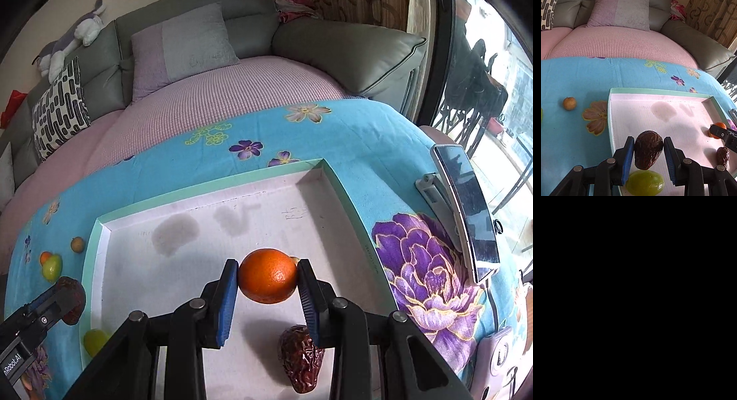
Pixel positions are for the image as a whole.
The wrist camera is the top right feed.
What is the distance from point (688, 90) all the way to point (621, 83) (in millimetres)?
199

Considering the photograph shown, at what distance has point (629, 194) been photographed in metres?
0.111

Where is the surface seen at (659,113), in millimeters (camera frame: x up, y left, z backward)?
(-31, -42, -222)

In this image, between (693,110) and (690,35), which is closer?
(693,110)

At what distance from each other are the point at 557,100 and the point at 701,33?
873 mm

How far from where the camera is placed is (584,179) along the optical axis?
0.058m

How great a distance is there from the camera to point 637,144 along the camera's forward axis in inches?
4.29

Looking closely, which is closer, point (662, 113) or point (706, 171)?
point (706, 171)

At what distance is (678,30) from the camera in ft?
2.321

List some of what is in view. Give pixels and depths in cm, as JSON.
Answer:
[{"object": "blue floral cloth", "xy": [559, 76], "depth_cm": 22.2}, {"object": "little brown round fruit", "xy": [569, 104], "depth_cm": 17.0}, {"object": "dark wrinkled date", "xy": [648, 150], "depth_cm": 10.2}, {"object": "grey sofa", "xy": [697, 41], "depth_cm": 57.8}]

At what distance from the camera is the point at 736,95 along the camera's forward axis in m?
0.966

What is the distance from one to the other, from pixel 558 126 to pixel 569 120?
24 millimetres

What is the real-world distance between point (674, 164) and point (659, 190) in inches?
2.63

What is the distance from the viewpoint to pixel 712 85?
0.404 m

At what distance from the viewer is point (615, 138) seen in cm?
16.4

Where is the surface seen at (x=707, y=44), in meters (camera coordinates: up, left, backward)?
(0.336, -0.398, -0.536)

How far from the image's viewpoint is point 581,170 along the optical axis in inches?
2.42

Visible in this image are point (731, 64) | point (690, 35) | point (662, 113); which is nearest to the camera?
point (662, 113)
